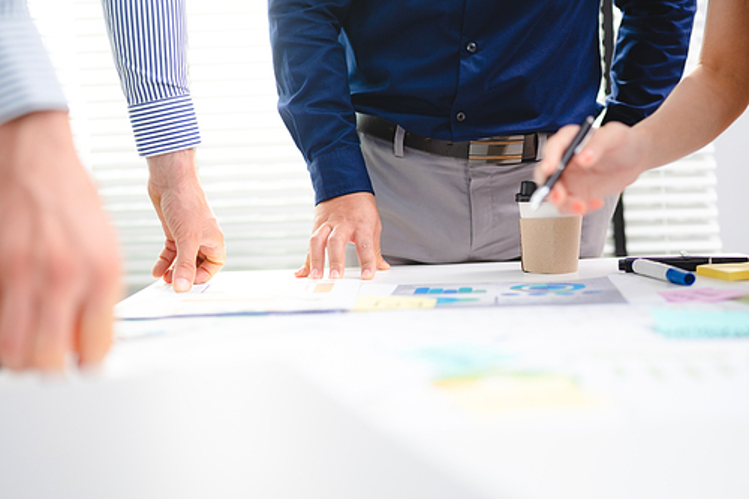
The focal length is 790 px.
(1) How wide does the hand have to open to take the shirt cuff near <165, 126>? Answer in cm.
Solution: 10 centimeters.
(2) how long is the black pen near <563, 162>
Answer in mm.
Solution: 116 millimeters.
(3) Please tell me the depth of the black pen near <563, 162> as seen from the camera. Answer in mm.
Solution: 844 millimeters.
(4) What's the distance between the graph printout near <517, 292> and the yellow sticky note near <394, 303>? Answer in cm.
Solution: 16 centimeters.
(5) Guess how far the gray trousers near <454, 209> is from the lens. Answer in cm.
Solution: 145 centimeters.
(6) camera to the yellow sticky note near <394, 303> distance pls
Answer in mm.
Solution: 920 millimeters.
